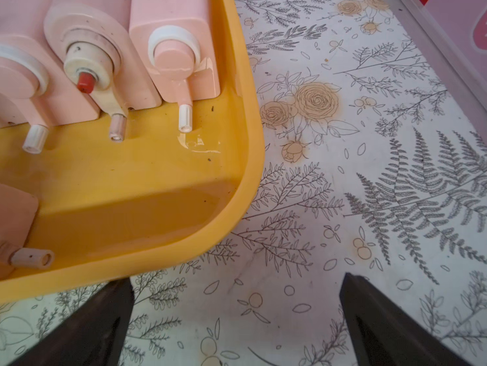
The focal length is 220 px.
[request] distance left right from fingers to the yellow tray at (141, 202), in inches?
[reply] left 2.9 inches
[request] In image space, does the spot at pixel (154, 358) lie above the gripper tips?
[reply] no
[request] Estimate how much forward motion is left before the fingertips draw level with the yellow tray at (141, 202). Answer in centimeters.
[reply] approx. 8.0 centimeters
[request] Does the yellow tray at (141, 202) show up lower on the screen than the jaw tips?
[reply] no
